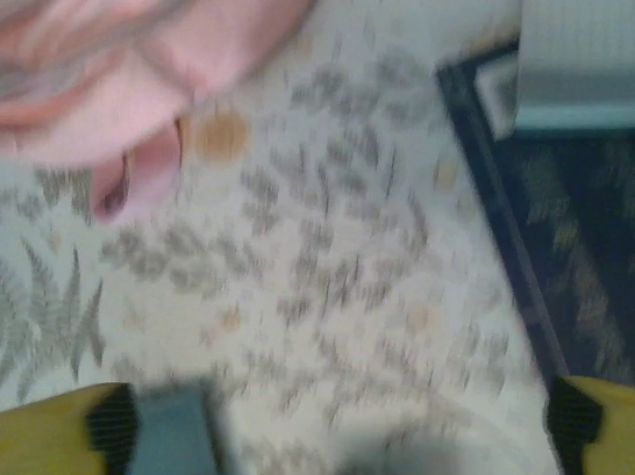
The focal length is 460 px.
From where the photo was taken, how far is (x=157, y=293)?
0.836 ft

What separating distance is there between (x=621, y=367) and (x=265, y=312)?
0.519 ft

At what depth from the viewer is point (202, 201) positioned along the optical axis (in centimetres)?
24.8

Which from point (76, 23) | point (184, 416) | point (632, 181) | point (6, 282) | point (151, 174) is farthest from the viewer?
point (6, 282)

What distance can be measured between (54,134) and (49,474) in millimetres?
183

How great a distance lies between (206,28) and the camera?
200 millimetres

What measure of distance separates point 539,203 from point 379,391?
0.110 m

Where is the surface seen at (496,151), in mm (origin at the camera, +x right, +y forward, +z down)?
(77, 193, -37)

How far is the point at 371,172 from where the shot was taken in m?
0.219

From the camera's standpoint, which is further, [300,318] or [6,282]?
[6,282]

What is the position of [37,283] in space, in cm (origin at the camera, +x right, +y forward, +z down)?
(-17.1, 28.3, 2.8)

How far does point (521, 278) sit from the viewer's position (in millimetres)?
189

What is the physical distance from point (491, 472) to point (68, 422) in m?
0.181

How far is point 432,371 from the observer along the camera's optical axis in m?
0.205

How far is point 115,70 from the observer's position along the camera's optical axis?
198 mm

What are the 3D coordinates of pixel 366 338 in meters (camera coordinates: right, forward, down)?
(0.024, 0.215, 0.048)

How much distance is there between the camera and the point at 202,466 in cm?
22.5

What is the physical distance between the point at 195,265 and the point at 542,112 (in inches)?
7.23

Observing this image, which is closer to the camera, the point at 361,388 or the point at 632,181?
the point at 632,181

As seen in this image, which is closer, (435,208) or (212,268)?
(435,208)

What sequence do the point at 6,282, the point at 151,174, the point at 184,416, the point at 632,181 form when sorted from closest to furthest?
the point at 632,181 → the point at 184,416 → the point at 151,174 → the point at 6,282

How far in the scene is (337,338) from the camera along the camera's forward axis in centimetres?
22.0

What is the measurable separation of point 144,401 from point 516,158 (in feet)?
0.745
